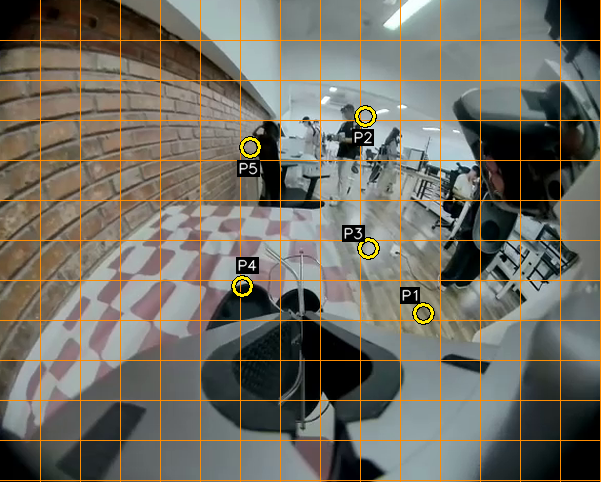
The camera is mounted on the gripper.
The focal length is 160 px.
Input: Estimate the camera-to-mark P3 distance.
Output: 1.64 m.
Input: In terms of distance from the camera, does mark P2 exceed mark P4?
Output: Yes.
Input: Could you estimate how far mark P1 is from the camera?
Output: 0.99 m.
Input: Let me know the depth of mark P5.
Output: 1.53 m.
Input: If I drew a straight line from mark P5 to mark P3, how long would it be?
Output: 1.73 m.
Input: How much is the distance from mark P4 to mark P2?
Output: 5.39 m.
